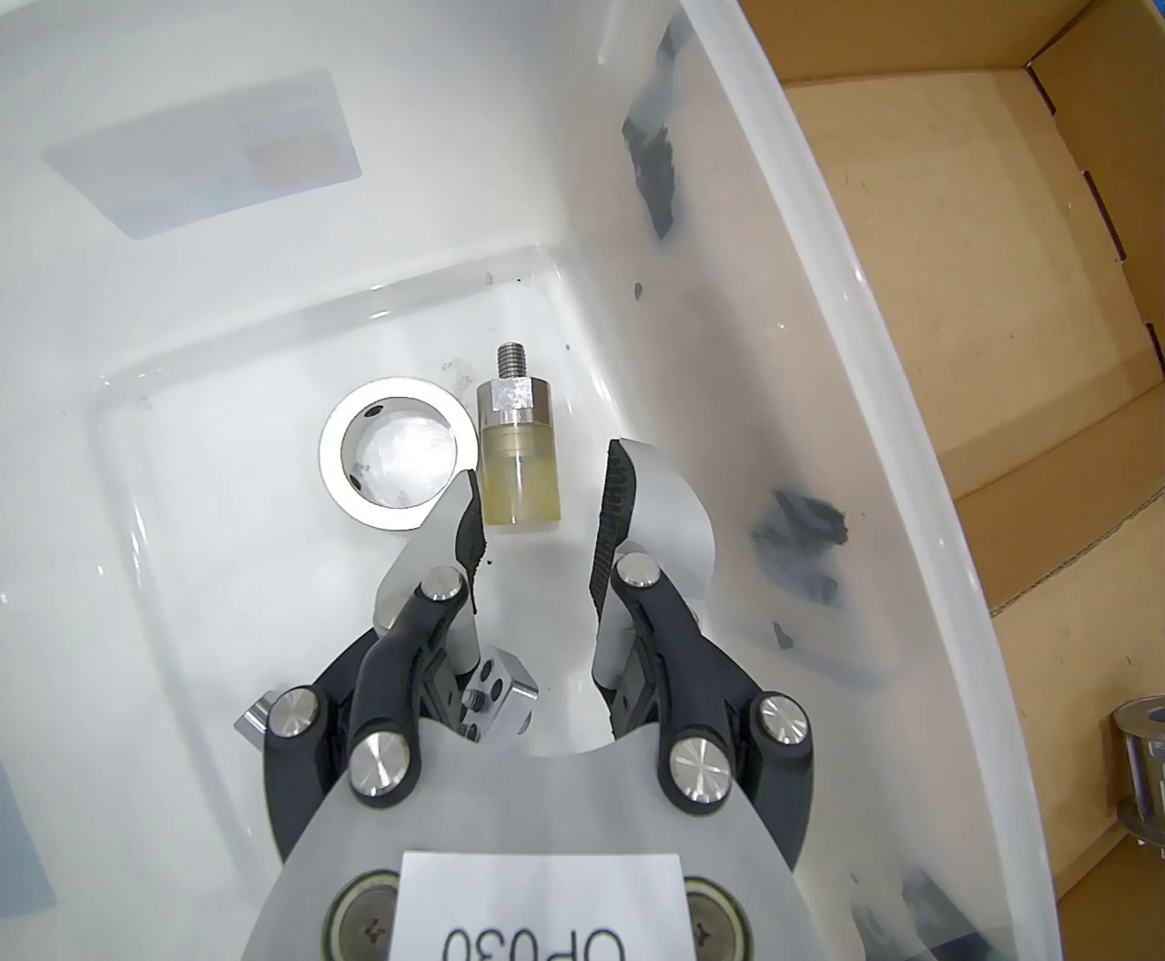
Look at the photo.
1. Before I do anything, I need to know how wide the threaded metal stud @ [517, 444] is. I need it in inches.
0.9 in
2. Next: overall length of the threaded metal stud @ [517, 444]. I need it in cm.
5.8 cm
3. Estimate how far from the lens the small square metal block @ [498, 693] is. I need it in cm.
12.9 cm
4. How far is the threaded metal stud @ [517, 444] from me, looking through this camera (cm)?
13.4 cm
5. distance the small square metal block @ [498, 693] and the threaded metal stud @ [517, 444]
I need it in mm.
73 mm
